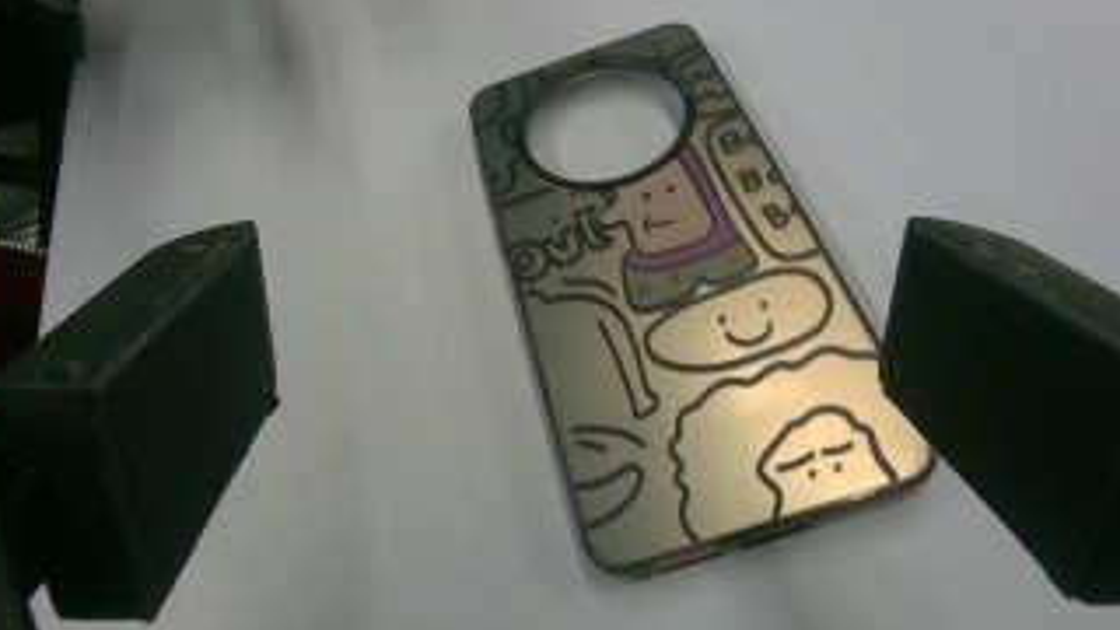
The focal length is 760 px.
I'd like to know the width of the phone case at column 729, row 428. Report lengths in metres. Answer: About 0.079 metres
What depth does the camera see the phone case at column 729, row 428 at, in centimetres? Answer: About 17.2 centimetres
